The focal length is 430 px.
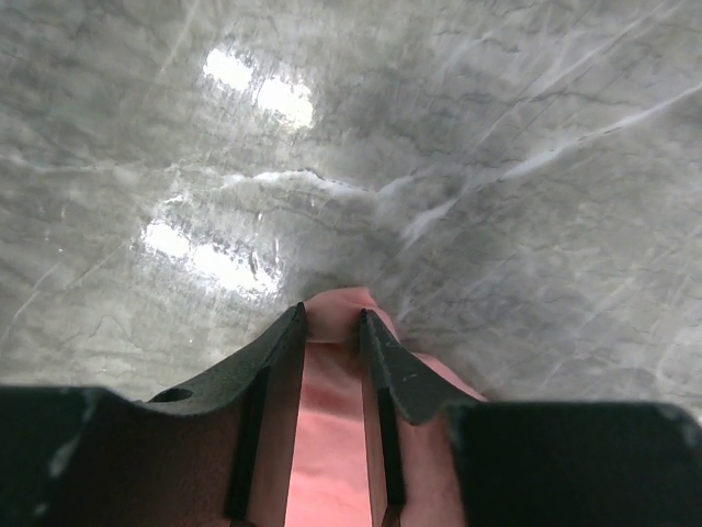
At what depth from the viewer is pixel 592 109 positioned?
134 millimetres

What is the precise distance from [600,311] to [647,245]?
1.09 inches

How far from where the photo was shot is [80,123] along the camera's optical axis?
13.7 cm

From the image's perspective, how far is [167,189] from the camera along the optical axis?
0.143m

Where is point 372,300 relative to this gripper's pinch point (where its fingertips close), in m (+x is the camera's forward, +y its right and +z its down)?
(0.005, 0.014, -0.005)

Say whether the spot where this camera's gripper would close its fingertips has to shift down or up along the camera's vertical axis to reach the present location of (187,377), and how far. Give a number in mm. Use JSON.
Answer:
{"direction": "down", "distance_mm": 25}

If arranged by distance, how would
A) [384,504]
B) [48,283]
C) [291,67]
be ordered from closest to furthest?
[384,504] → [291,67] → [48,283]

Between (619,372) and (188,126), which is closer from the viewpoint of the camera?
(188,126)

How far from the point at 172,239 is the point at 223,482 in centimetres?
10.5

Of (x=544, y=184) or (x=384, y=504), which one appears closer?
(x=384, y=504)

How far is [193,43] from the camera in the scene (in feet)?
0.425

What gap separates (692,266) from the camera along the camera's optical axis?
0.150 meters

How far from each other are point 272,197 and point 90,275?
0.240 ft

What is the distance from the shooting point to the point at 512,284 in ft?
0.502

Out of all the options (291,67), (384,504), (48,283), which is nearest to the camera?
(384,504)

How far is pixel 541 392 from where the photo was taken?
0.547 feet

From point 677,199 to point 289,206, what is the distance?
5.14 inches

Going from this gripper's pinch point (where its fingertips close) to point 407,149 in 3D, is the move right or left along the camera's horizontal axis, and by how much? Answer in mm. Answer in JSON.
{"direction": "right", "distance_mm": 25}

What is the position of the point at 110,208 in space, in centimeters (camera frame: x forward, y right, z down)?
(14.6, -8.2, -2.0)

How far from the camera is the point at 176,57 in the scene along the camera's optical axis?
0.429 ft

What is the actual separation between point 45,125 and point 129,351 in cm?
8.3

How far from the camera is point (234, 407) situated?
0.066 meters

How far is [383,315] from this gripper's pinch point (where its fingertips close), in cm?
2.0

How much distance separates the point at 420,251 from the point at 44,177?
130 mm

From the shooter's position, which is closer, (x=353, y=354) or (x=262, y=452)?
(x=262, y=452)

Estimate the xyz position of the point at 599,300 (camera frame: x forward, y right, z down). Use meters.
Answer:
(0.154, 0.091, 0.012)

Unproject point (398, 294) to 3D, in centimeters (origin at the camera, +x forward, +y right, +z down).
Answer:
(15.5, 1.8, 1.0)
